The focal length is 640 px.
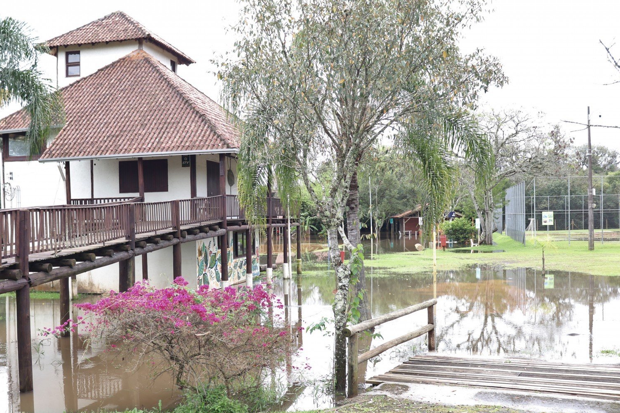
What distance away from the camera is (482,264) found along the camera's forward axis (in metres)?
32.7

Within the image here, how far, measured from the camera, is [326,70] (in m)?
10.6

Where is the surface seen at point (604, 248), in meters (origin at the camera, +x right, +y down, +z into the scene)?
(17.59, 2.52, 38.98)

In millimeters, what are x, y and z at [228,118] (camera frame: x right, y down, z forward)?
(-1520, -1643, 11933)

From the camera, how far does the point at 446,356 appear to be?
10439 mm

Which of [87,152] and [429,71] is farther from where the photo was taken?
[87,152]

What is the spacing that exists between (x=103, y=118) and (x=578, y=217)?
33.4 m

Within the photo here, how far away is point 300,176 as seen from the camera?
11843 mm

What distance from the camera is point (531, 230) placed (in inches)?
1786

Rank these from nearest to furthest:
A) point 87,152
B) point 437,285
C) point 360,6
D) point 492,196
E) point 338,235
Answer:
point 360,6 → point 338,235 → point 87,152 → point 437,285 → point 492,196

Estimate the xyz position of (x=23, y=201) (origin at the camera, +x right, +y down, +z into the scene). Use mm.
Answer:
(-10762, -204, 23643)

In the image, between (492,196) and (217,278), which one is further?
(492,196)

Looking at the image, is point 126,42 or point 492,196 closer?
point 126,42

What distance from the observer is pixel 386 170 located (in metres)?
15.2

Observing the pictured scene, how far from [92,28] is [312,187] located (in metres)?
18.9

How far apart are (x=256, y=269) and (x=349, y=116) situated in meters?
17.8

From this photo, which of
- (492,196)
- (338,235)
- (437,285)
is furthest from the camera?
(492,196)

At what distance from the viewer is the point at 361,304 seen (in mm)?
14316

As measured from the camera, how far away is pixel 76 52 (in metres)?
26.8

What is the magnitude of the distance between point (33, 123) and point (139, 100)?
715cm

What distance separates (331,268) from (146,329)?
23.1 meters

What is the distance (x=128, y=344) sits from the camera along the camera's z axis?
29.0ft

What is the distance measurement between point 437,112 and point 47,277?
740 centimetres
